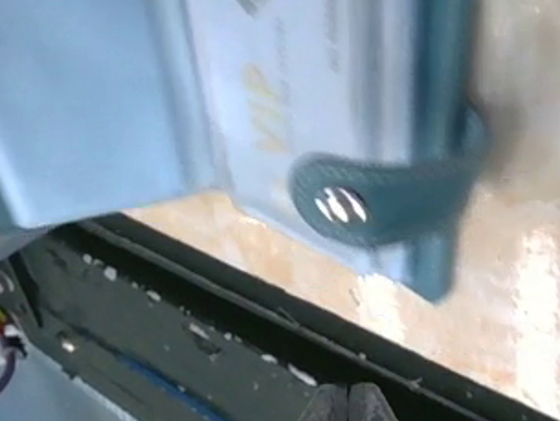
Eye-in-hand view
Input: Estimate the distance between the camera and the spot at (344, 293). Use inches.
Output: 9.8in
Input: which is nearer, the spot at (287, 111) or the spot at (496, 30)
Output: the spot at (496, 30)
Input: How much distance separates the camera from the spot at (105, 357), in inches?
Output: 17.1in
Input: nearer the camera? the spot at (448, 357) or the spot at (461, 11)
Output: the spot at (461, 11)
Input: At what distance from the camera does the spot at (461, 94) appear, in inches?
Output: 6.8in
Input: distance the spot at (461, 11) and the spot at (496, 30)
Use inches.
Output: 0.3in
